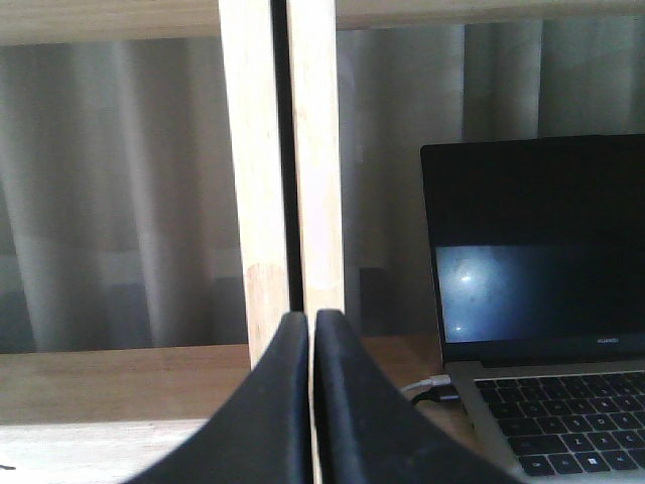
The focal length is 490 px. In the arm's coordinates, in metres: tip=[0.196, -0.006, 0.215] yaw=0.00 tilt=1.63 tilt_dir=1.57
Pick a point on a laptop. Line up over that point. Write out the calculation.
Laptop: at (536, 221)
Spot straight below the gripper: (311, 343)
Gap right in the picture ≈ 0.216 m
Gap up in the picture ≈ 0.346 m
Picture right, in the arm's axes = (cos(yaw), sin(yaw)) = (cos(0.00), sin(0.00)) = (1.000, 0.000)
Picture up, in the arm's axes = (-sin(yaw), cos(yaw)) = (0.000, 1.000)
Move = gap right × picture right + gap up × picture up = 0.216 × (1.000, 0.000) + 0.346 × (0.000, 1.000) = (0.216, 0.346) m
Goal = tip + move = (0.196, -0.006) + (0.216, 0.346) = (0.412, 0.340) m
Length of the move = √(0.216² + 0.346²) = 0.408 m
Lined up already (within 0.02 m)? 0.408 ≥ 0.02, so no
